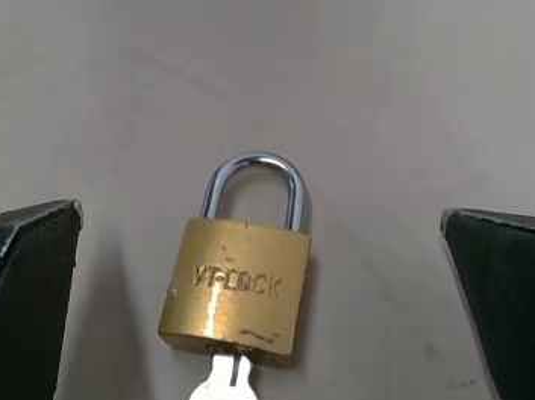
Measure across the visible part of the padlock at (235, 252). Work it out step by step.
Real size ≈ 2.3 cm
Edge pixels: (183, 243), (307, 266)
Size in pixels = √((307 - 183)² + (266 - 243)²) = 126 px
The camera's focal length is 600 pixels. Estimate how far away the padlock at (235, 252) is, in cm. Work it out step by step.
Distance = focal length · real size / size in pixels = 600 · 2.3 / 126 = 11.0 cm
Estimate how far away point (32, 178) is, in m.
0.130
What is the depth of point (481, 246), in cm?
9.1
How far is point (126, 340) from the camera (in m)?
0.109
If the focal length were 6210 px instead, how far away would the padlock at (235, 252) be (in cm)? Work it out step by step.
Distance = focal length · real size / size in pixels = 6210 · 2.3 / 126 = 113.4 cm
